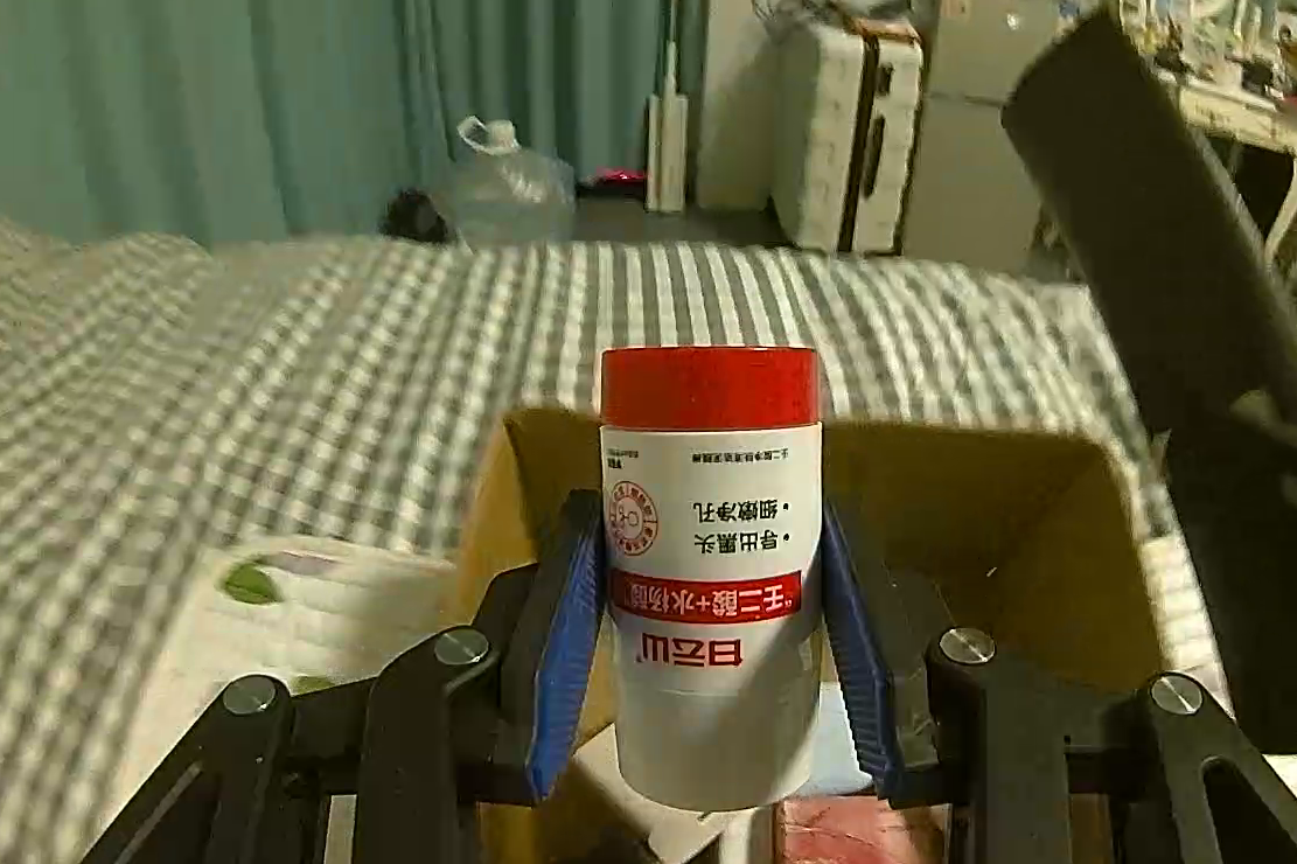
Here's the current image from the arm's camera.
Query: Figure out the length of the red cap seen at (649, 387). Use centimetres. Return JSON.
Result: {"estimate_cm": 3.3}
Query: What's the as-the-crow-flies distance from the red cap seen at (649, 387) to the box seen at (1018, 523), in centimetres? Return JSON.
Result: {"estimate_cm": 23.1}
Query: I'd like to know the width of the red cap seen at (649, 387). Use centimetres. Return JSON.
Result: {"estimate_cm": 1.2}
